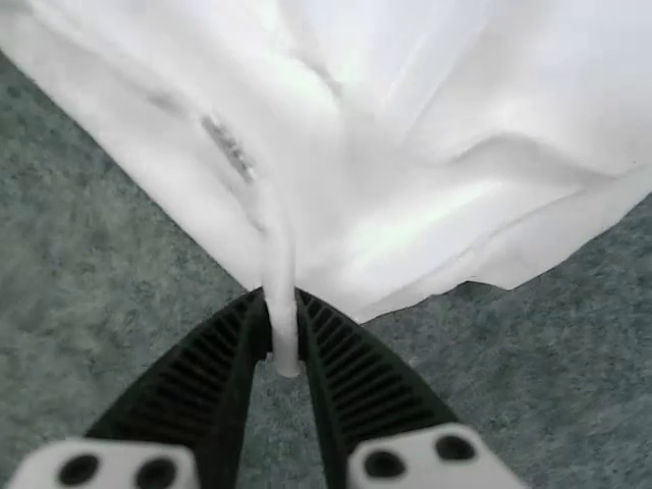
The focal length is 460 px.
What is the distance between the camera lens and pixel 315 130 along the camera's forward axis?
139mm

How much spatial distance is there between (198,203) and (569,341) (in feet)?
0.48

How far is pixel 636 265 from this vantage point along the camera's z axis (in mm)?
164

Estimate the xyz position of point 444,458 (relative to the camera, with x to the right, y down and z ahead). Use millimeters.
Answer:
(20, 36, 76)

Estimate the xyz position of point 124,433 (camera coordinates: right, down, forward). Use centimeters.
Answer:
(-3.3, 3.3, 7.9)

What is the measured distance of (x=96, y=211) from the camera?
0.15 m

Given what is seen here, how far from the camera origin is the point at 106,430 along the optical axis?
7.9cm

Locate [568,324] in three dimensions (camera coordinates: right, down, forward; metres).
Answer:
(0.093, 0.032, 0.173)

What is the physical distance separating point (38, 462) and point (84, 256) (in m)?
0.09

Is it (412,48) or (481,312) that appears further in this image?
(481,312)

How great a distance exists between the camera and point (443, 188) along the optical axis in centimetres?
14.7

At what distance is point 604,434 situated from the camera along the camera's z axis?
0.645 feet

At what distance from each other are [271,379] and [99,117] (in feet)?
0.35

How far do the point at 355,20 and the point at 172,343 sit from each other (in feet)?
0.41

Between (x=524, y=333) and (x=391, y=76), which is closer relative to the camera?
(x=391, y=76)

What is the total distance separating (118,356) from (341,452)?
4.74 inches

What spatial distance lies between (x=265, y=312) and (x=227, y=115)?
0.06 meters

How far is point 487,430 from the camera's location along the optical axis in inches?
7.56

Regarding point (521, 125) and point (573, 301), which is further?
point (573, 301)

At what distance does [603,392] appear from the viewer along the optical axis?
0.19 meters

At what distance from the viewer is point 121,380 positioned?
17.6 centimetres
